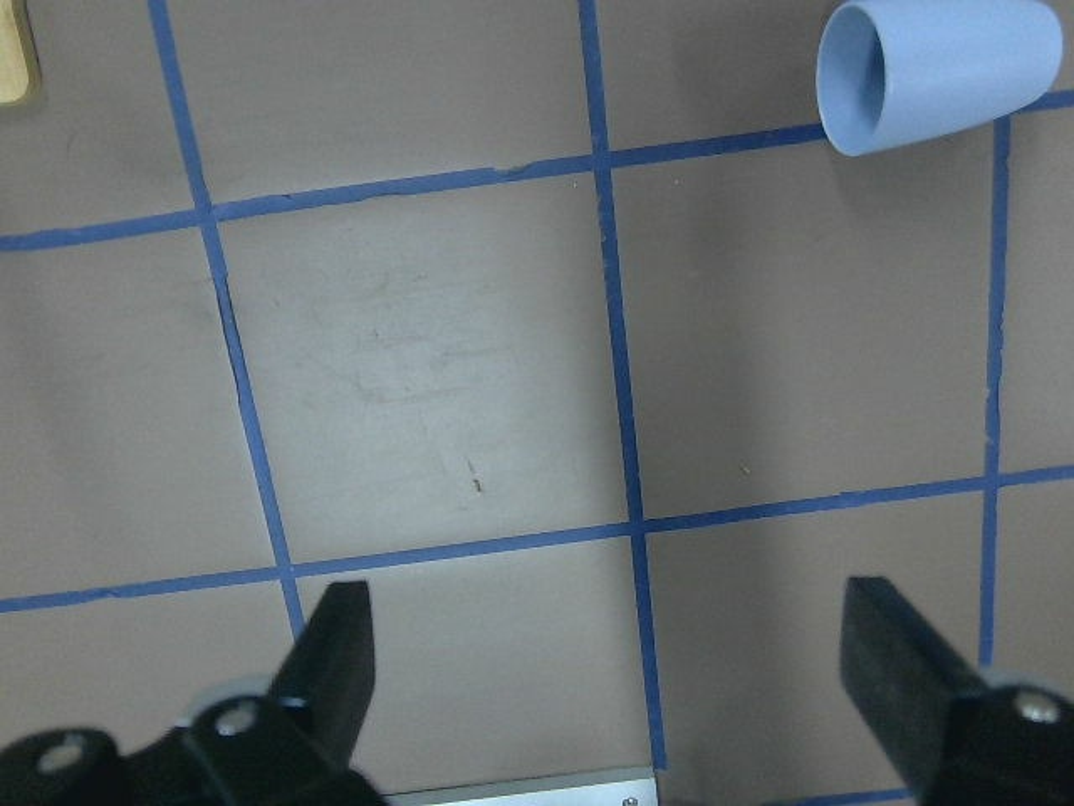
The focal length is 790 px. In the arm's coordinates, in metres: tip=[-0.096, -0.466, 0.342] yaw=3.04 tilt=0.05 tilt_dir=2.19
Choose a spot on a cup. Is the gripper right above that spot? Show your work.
Cup: pixel (912, 71)
Where the gripper would land: (562, 328)
Offset right in the image ~ 0.173 m
Offset up in the image ~ 0.138 m
Image right, in the arm's axes = (cos(yaw), sin(yaw)) = (cos(3.04), sin(3.04)) = (-0.995, 0.101)
Image up, in the arm's axes = (-sin(yaw), cos(yaw)) = (-0.101, -0.995)
Move = offset right * image right + offset up * image up = 0.173 * (-0.995, 0.101) + 0.138 * (-0.101, -0.995) = (-0.186, -0.120) m
Target = tip + move = (-0.096, -0.466) + (-0.186, -0.120) = (-0.282, -0.586) m
Distance to move = sqrt((-0.186)**2 + (-0.120)**2) = 0.221 m
Lined up (within 0.02 m)? 0.221 >= 0.02, so no
